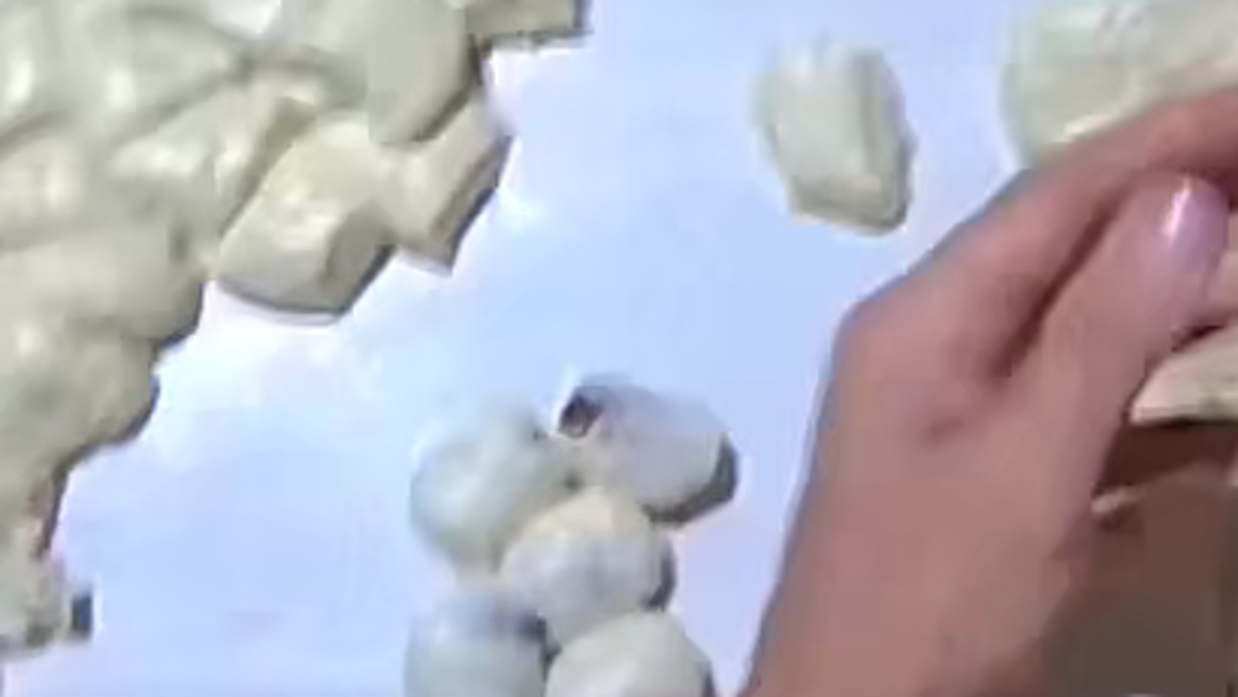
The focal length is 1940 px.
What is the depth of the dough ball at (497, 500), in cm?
50.2
